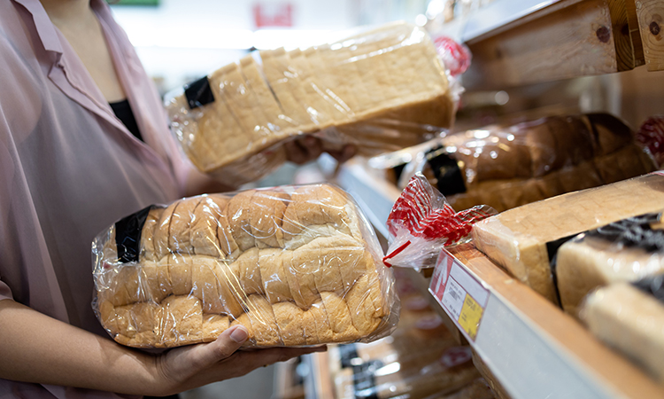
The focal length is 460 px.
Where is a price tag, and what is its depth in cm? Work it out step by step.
Position in the image: (459, 293)
Edge pixels: (440, 253), (476, 336)
Span in pixels = sqrt((476 - 440)**2 + (336 - 253)**2) = 90 px
Real span ~ 6.6 cm
Depth = focal length * real span / span in pixels = 460 * 6.6 / 90 = 33.7 cm
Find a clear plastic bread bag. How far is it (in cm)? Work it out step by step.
Position in the image: (246, 271)
Edge pixels: (95, 274), (387, 269)
Span in pixels = sqrt((387 - 95)**2 + (274 - 269)**2) = 292 px
Real span ~ 26.6 cm
Depth = focal length * real span / span in pixels = 460 * 26.6 / 292 = 41.9 cm
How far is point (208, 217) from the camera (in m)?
0.431
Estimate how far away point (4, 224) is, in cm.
42.6
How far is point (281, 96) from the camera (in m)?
0.571
